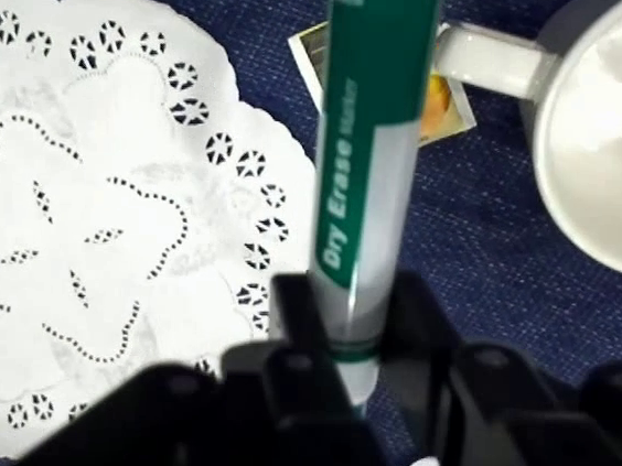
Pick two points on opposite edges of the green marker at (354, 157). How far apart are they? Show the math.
Physical size ≈ 1.7 cm
Opposite edges: (317, 151), (413, 168)
Size in the image = sqrt((413 - 317)^2 + (168 - 151)^2) = 97 px
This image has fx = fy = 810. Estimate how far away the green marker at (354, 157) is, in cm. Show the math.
Distance from the camera = focal length * physical size / size in the image = 810 * 1.7 / 97 = 14.2 cm
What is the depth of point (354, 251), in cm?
14.8
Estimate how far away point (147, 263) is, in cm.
38.0
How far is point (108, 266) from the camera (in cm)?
38.3
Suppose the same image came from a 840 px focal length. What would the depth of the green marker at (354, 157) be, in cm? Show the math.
Distance from the camera = focal length * physical size / size in the image = 840 * 1.7 / 97 = 14.7 cm
